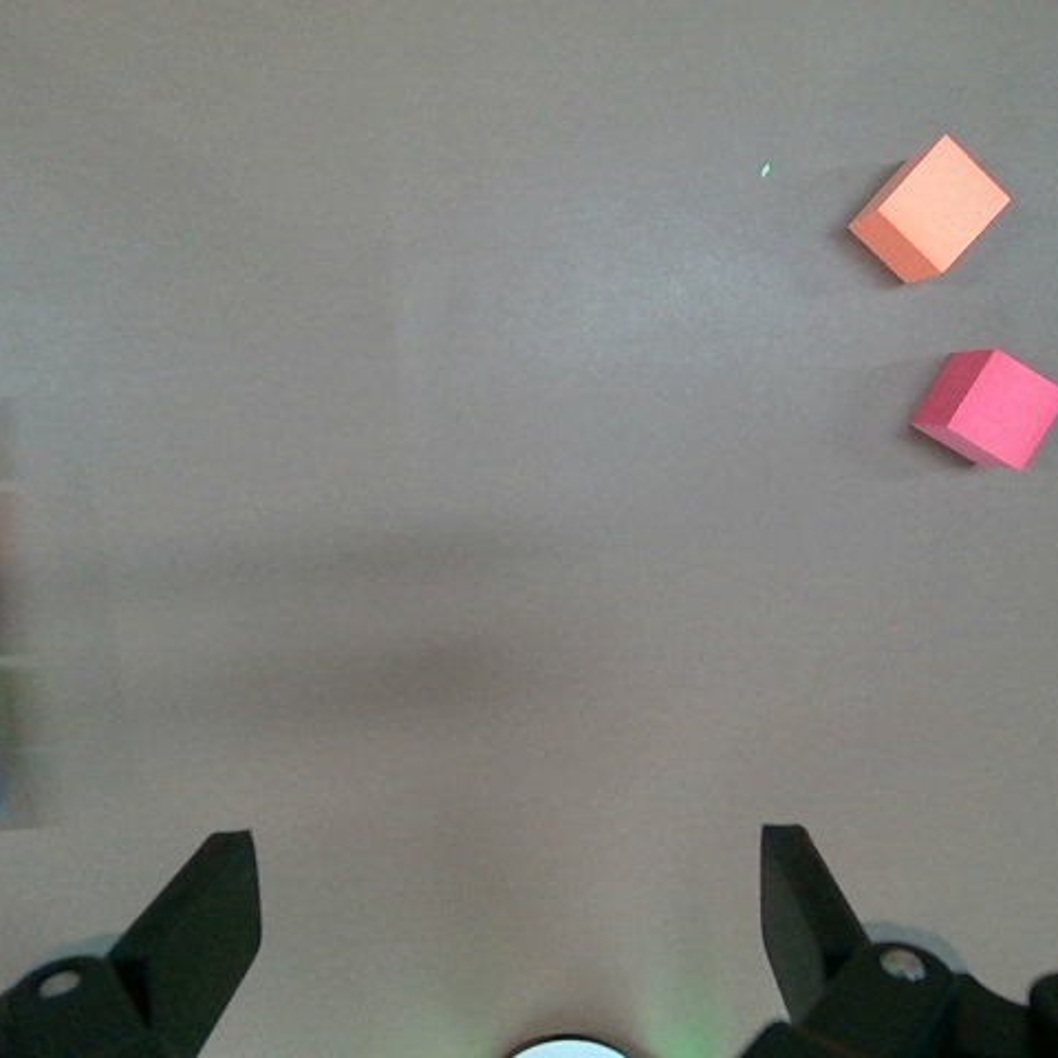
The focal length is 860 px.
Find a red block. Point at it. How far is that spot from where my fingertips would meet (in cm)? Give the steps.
Where the fingertips would meet: pixel (511, 843), depth: about 16.4 cm
Red block: pixel (990, 406), depth: about 56.7 cm
Forward = object depth - fingertip depth = 56.7 - 16.4 = 40.3 cm
Right of the fingertips: about 29.4 cm
Down from the fingertips: about -14.4 cm
Total distance = sqrt(forward^2 + right^2 + down^2) = sqrt(40.3^2 + 29.4^2 + (-14.4)^2) = 51.9 cm
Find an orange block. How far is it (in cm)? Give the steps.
Location: (942, 199)
Edges: (894, 177), (966, 249)
Apparent span = sqrt((966 - 894)^2 + (249 - 177)^2) = 102 px
Real span: about 6.6 cm
Depth = focal length * real span / apparent span = 860 * 6.6 / 102 = 55.6 cm
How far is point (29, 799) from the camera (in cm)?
65.5
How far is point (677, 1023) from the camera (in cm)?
70.1
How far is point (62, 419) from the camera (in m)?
0.607
